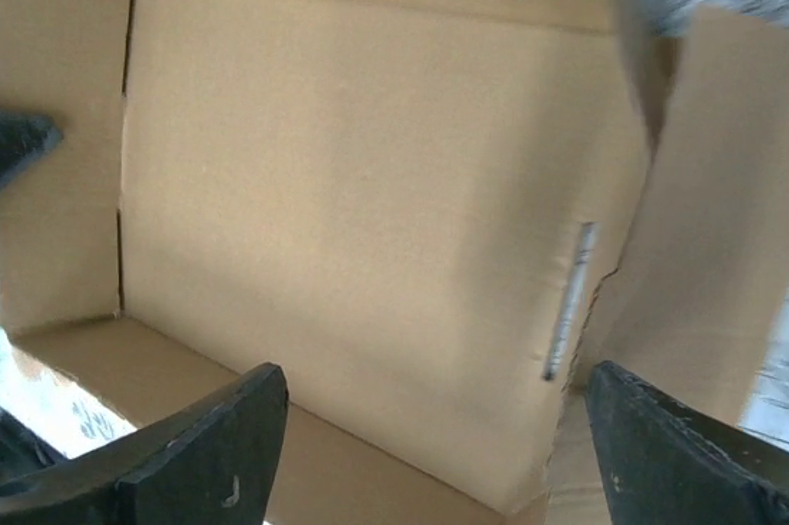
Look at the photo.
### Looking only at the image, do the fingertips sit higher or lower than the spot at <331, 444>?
higher

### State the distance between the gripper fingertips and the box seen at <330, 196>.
14.0 cm

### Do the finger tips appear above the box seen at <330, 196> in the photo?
no

